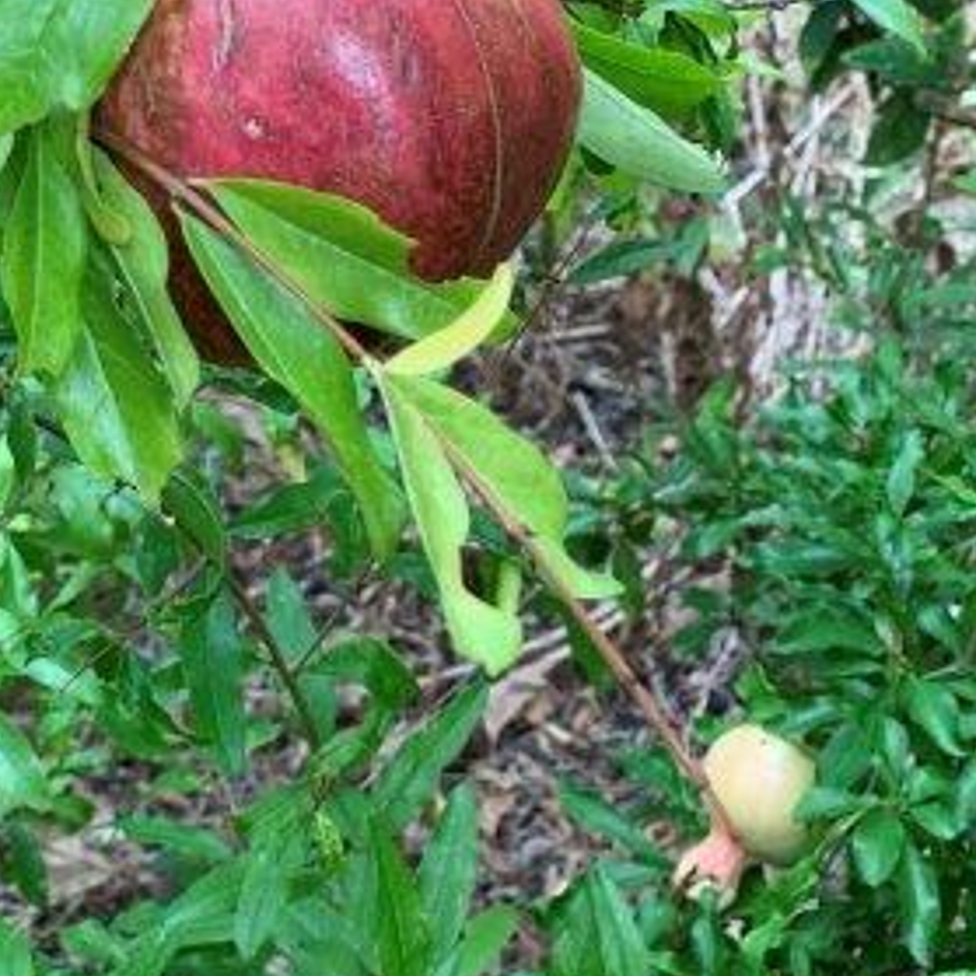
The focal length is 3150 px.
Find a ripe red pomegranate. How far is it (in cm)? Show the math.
Location: (355, 71)
Edge pixels: (138, 36), (575, 106)
Size in pixels = sqrt((575 - 138)^2 + (106 - 36)^2) = 443 px
True size: about 7.6 cm
Depth = focal length * true size / size in pixels = 3150 * 7.6 / 443 = 54.0 cm
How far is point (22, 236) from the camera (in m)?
0.54
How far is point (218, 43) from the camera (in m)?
0.53
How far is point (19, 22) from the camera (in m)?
0.52
